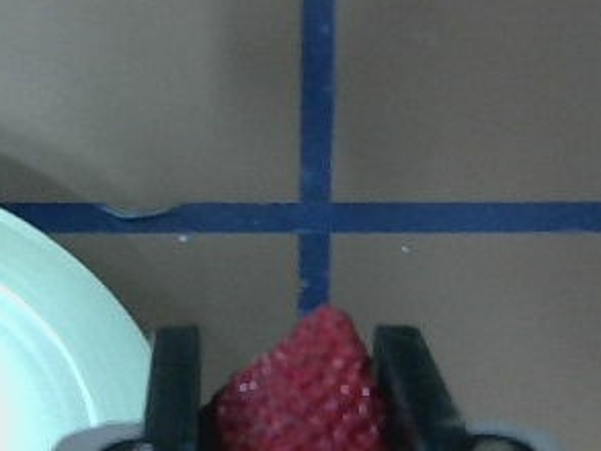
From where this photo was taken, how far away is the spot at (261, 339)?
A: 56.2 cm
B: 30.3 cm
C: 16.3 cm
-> B
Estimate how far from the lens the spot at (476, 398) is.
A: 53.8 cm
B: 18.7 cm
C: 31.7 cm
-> C
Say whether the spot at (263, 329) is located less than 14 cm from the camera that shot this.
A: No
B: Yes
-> A
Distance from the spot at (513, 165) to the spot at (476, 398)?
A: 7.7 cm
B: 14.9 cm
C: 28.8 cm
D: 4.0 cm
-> A
